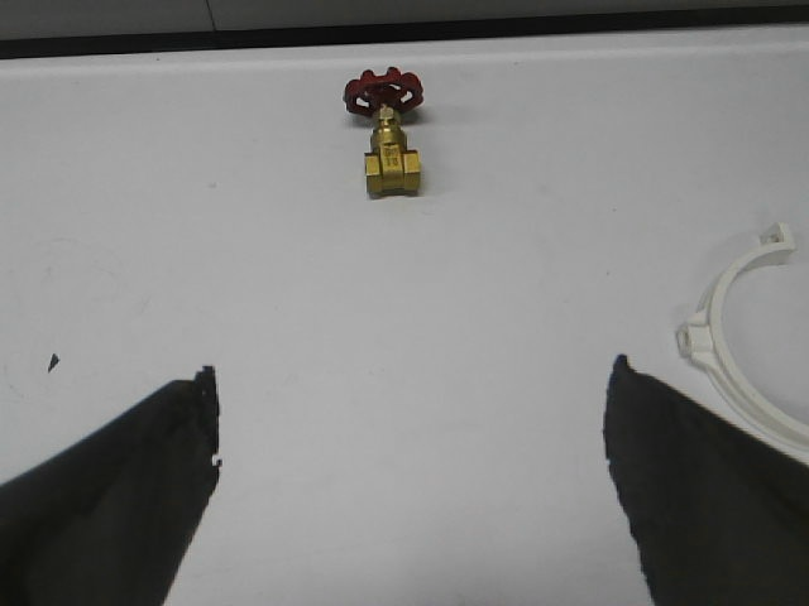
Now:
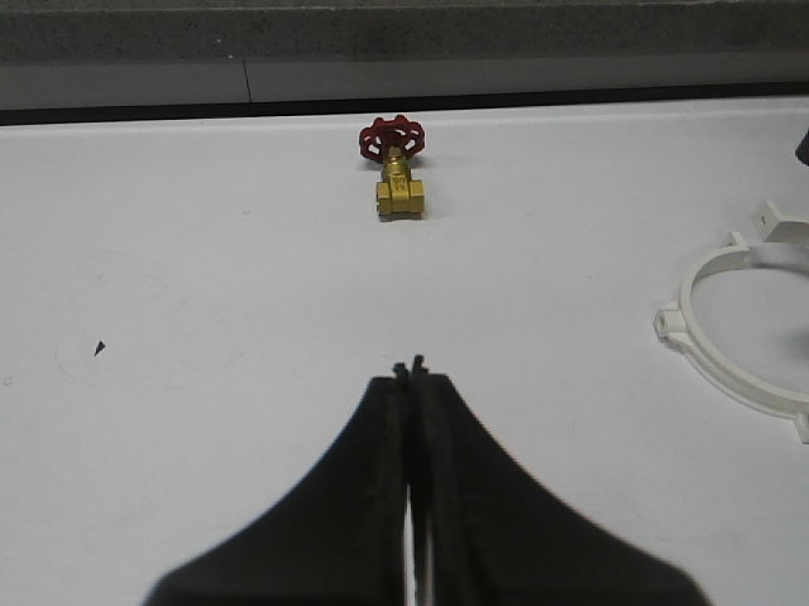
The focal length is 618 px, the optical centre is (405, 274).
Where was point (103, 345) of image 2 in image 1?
[57, 359]
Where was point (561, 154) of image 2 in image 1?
[586, 105]
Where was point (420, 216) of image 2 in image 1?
[416, 193]
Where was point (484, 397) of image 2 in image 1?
[481, 425]
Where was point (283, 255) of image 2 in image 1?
[258, 243]
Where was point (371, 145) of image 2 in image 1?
[358, 99]
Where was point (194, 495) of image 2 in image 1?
hidden
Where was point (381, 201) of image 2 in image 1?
[370, 177]
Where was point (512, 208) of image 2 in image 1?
[524, 180]
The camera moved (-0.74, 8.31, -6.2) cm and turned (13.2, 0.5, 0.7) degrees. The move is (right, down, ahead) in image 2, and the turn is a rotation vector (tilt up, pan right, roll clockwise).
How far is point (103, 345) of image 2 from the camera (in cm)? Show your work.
In image 1: (57, 359)
Lens distortion: small
Corrected for the turn = (57, 359) rotated by (-13.2, -0.5, -0.7) degrees = (30, 517)
Shift in y = 517 - 345 = 172 px
Pixels from centre = 517 - 274 = 243 px
Depth = (focal length * move down - pixels from centre * move ahead) / shift = (618 * 8.31 - 243 * (-6.2)) / 172 = (5135.58 - (-1506.6)) / 172 = 6642.18 / 172 = 38.6 cm
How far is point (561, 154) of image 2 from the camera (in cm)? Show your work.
In image 1: (586, 105)
Lens distortion: small
Corrected for the turn = (586, 105) rotated by (-13.2, -0.5, -0.7) degrees = (573, 250)
Shift in y = 250 - 154 = 96 px
Pixels from centre = 250 - 274 = -24 px
Depth = (focal length * move down - pixels from centre * move ahead) / shift = (618 * 8.31 - (-24) * (-6.2)) / 96 = (5135.58 - 148.8) / 96 = 4986.78 / 96 = 51.9 cm
